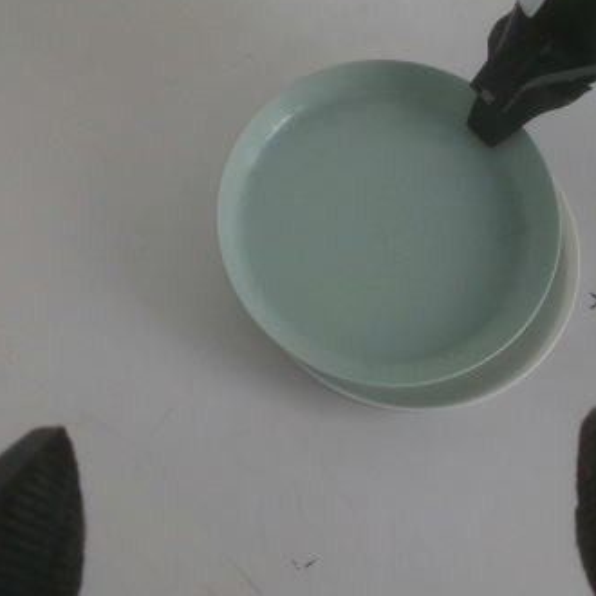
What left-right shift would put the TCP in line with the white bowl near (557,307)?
0.128 meters right
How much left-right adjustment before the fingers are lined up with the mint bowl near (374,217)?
0.032 meters right
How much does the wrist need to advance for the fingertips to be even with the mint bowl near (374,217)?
0.319 meters
